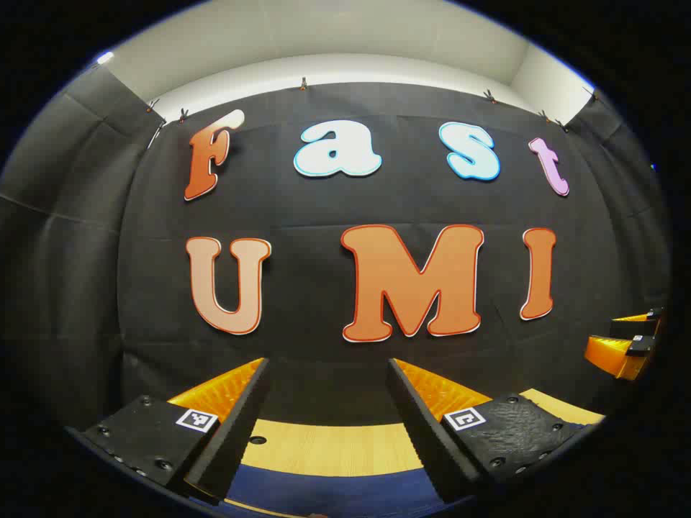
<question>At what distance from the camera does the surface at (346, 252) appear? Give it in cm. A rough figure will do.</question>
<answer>about 55 cm</answer>
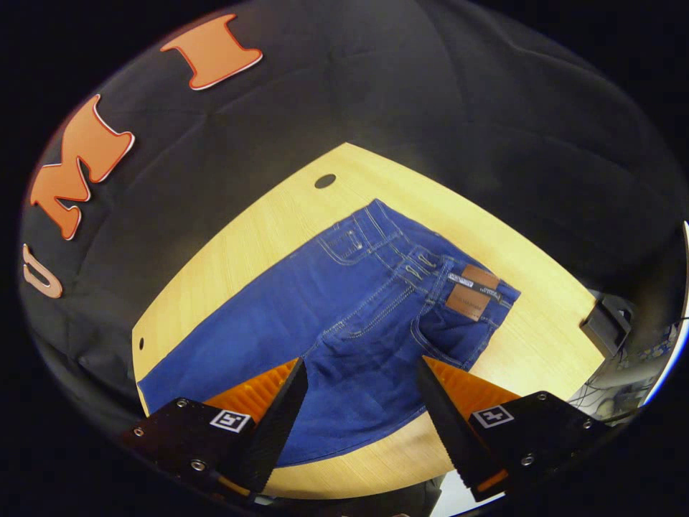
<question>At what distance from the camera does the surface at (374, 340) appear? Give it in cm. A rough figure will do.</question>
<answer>about 25 cm</answer>
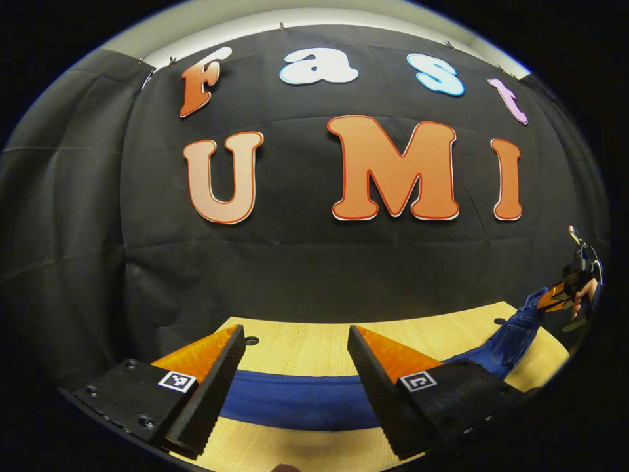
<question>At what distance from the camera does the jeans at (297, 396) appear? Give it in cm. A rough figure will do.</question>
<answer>about 33 cm</answer>
